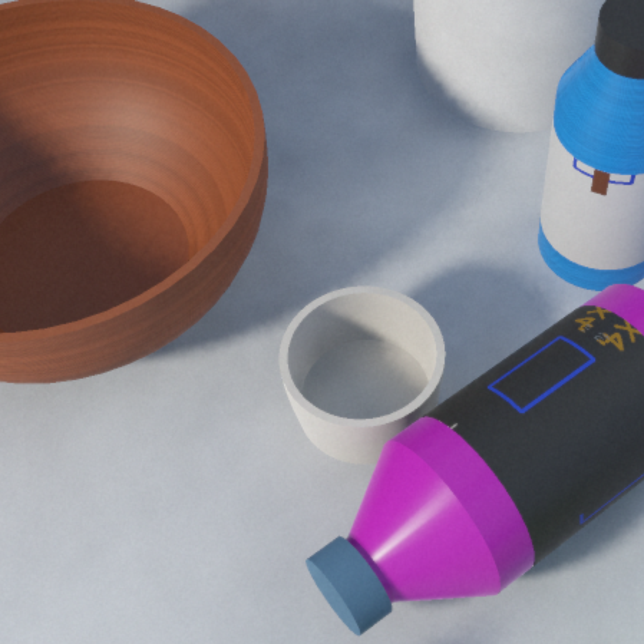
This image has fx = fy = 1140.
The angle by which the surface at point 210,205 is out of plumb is 49 degrees.
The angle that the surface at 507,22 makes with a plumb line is 1 degree.
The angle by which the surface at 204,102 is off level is 68 degrees.
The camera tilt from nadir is 34 degrees.
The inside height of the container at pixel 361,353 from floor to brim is 2.9 cm.
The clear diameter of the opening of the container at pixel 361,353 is 5.4 cm.
